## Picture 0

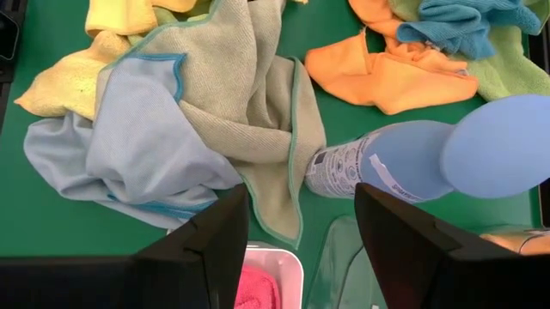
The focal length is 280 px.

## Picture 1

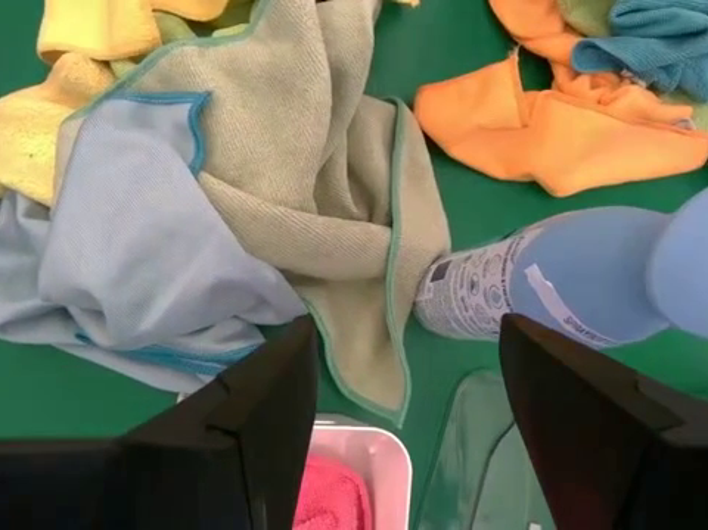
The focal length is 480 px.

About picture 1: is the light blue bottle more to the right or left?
right

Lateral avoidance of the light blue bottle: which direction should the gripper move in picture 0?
left

